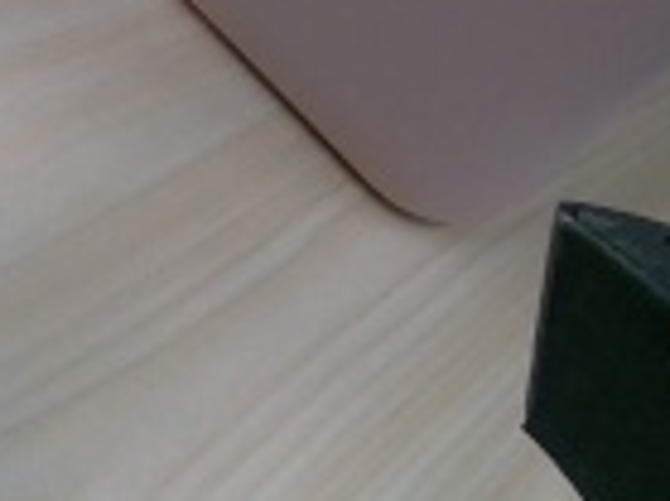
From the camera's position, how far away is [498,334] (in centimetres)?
22.6

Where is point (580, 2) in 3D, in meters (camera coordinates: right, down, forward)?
(0.039, -0.041, 0.185)

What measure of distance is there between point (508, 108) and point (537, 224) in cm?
5.5

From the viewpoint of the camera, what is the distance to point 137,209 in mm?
193

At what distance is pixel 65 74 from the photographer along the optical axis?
7.95 inches

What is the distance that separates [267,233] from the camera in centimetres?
20.8

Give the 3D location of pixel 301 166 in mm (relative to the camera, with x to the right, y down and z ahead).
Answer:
(-8, -18, 223)

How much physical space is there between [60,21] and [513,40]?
0.088m

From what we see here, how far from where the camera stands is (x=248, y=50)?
227 mm

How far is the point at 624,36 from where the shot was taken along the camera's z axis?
186 mm

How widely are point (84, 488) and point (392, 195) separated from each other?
0.316 ft

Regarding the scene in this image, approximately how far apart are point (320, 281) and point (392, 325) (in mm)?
16

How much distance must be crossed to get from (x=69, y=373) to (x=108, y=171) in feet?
0.146

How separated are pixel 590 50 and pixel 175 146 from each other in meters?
0.076

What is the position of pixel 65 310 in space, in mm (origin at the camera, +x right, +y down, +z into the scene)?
(-45, 10, 173)

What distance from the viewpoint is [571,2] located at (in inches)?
7.33

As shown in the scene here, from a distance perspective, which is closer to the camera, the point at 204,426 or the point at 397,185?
the point at 204,426

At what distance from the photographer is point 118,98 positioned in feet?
0.676

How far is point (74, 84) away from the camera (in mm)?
202
